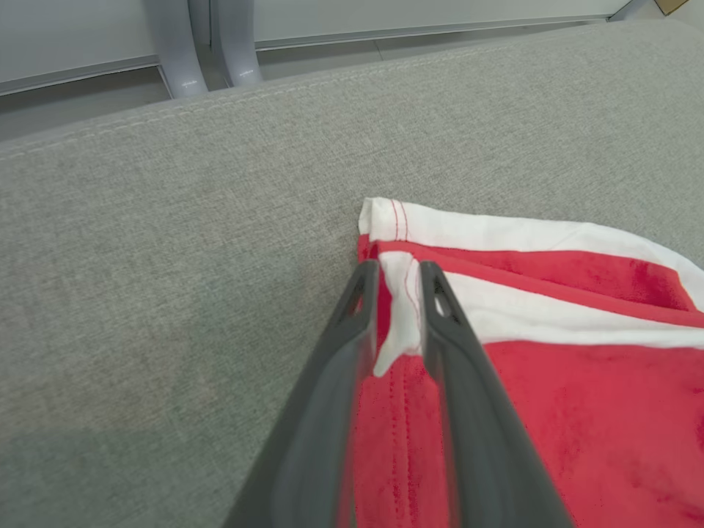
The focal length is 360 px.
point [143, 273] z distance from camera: 0.130 meters
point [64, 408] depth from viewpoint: 0.114 meters
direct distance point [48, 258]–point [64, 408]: 0.048 meters
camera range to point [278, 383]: 0.134 meters
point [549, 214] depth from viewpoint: 0.198 meters
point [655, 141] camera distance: 0.242 meters
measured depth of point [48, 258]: 0.122 meters
